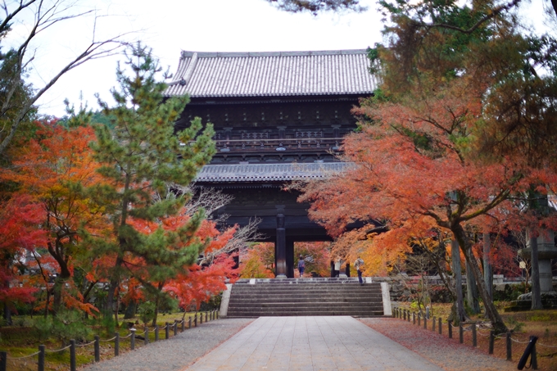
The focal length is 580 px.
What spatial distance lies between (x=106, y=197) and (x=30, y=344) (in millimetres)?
4197

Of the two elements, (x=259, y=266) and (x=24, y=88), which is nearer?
(x=24, y=88)

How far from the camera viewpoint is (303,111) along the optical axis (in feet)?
102

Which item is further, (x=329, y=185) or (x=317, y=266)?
(x=317, y=266)

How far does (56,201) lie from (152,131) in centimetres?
291

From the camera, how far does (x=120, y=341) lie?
15.1 meters

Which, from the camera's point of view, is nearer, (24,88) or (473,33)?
(473,33)

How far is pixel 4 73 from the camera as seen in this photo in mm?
12289

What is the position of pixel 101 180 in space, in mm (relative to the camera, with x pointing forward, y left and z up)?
(14297, 4377, 121)

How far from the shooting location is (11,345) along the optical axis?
13914 mm

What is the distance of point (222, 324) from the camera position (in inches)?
813

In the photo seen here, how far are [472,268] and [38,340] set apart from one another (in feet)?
35.1

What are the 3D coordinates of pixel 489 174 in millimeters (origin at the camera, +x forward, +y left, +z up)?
(12555, -4571, 231)

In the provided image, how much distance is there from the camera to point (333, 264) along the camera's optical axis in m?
43.4

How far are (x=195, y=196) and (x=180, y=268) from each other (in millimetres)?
16247

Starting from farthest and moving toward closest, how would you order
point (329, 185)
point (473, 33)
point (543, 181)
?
1. point (329, 185)
2. point (543, 181)
3. point (473, 33)

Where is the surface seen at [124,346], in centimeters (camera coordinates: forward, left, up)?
(1455, 386, -403)

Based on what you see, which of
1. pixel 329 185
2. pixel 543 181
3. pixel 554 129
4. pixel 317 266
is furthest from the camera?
pixel 317 266

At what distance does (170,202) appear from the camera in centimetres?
1355

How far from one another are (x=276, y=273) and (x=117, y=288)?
13318 millimetres

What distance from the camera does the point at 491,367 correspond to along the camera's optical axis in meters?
10.3

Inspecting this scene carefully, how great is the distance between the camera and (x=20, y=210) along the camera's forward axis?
12.9m

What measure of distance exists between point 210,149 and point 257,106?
1746 cm
